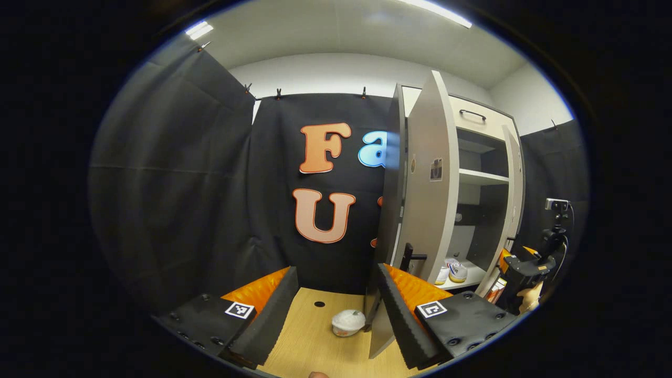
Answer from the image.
Question: Camera distance of the spot at x=419, y=242? A rough figure will do.
Answer: 27 centimeters

Question: Camera distance of the spot at x=438, y=118? A rough figure will do.
Answer: 21 centimeters

Question: Camera distance of the spot at x=195, y=211? A rough figure will do.
Answer: 46 centimeters

Question: Camera distance of the spot at x=447, y=270? A rough figure will do.
Answer: 46 centimeters

Question: Camera distance of the spot at x=273, y=201? A rough figure will do.
Answer: 92 centimeters

Question: Camera distance of the spot at x=326, y=170? A rough figure will do.
Answer: 89 centimeters

Question: What is the distance between the camera and the spot at x=350, y=165? A rough figure will do.
Answer: 88 centimeters

